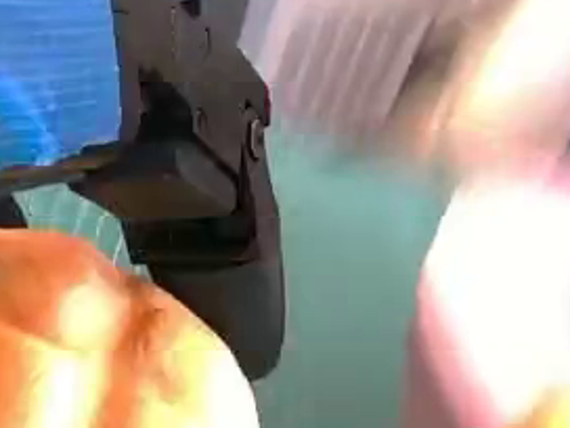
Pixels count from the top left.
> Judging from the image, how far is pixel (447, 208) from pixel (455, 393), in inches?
Somewhere around 10.8 inches.
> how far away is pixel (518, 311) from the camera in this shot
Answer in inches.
About 11.4 inches.
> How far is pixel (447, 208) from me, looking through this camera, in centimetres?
The camera is 44.9 centimetres from pixel (447, 208).
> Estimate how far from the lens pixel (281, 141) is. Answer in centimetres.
Looks like 45.6 centimetres.
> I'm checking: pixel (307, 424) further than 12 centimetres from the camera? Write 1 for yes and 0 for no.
1
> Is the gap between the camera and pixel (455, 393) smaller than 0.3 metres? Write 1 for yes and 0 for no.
1
